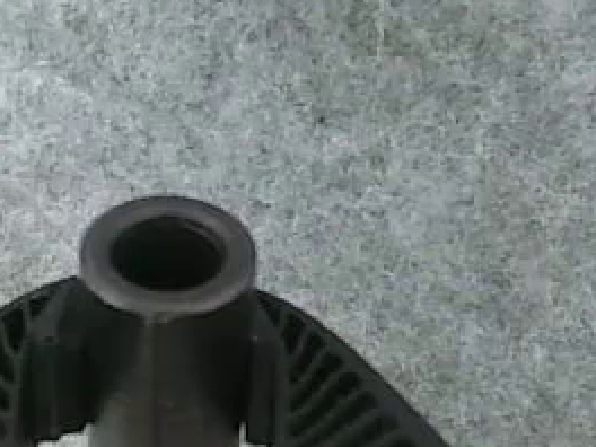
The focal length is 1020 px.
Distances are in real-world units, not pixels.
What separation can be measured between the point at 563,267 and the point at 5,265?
10.7 centimetres

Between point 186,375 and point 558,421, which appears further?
point 558,421

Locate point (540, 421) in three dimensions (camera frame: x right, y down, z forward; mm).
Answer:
(45, 36, 197)

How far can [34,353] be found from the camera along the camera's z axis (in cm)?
11.5

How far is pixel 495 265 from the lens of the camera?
194 mm

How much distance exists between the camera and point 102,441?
0.129m

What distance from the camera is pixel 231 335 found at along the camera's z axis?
4.53 inches

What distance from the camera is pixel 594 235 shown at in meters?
0.193

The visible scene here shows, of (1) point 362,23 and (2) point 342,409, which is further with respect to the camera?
(1) point 362,23

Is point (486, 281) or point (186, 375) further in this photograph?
point (486, 281)

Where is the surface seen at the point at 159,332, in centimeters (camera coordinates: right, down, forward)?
(-1.5, 1.2, 11.0)

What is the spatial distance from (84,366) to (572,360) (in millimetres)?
106

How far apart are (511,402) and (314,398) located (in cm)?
9.4

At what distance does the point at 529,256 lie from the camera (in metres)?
0.194

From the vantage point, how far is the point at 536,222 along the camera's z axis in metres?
0.193

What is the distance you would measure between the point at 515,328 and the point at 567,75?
4.8cm

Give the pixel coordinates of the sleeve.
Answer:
(163, 375)

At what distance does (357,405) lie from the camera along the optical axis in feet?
0.357
